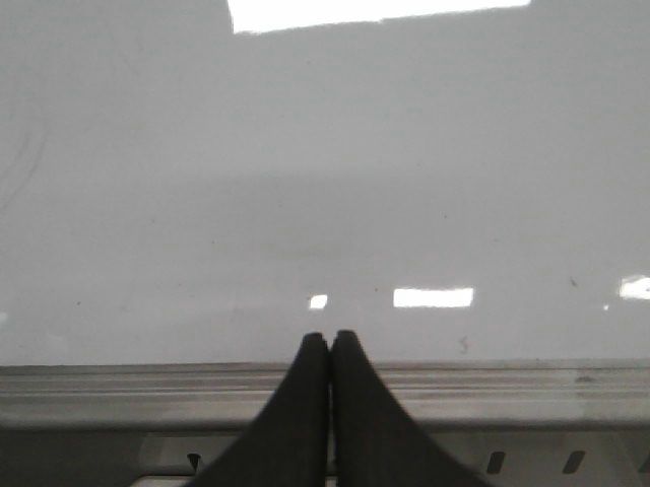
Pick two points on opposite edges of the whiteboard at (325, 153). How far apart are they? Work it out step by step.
Physical span: about 10.4 cm
Edge pixels: (325, 28), (325, 333)
Apparent span = 333 - 28 = 305 px
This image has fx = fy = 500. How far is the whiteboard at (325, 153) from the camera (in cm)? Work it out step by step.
Distance from the camera = focal length * physical span / apparent span = 500 * 10.4 / 305 = 17.0 cm
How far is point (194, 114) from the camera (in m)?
0.171
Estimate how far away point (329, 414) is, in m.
0.087
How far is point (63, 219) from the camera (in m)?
0.170
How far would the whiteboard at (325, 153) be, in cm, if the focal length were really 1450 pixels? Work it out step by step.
Distance from the camera = focal length * physical span / apparent span = 1450 * 10.4 / 305 = 49.4 cm
